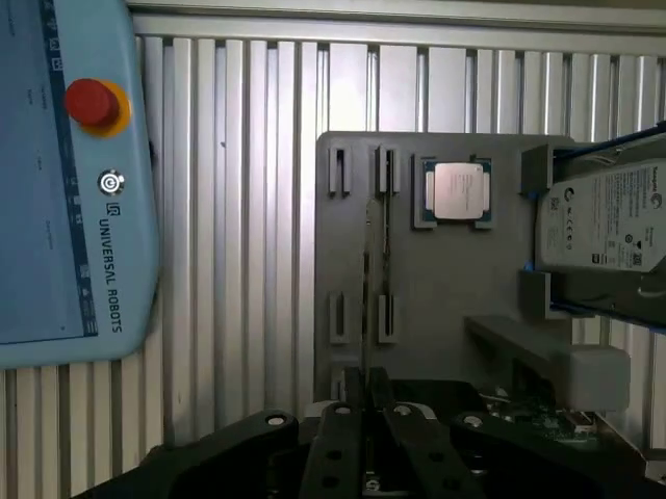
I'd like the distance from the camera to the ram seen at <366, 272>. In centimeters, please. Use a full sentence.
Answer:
Relative to the camera, the ram seen at <366, 272> sits at a depth of 31.7 cm.
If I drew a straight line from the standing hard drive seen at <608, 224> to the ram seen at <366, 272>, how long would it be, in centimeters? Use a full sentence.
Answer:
The 3D distance between the standing hard drive seen at <608, 224> and the ram seen at <366, 272> comes to 16.0 cm.
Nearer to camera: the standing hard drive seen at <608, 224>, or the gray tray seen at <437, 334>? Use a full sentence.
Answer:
Comparing the standing hard drive seen at <608, 224> and the gray tray seen at <437, 334>, the smaller distance from the camera belongs to the standing hard drive.
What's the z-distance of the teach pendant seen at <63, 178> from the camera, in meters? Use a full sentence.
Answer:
The camera sees the teach pendant seen at <63, 178> at a depth of 0.275 m.
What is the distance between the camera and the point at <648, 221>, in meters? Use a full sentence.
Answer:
In this image, the depth of the point at <648, 221> is roughly 0.215 m.
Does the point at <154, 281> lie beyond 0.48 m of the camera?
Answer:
No.
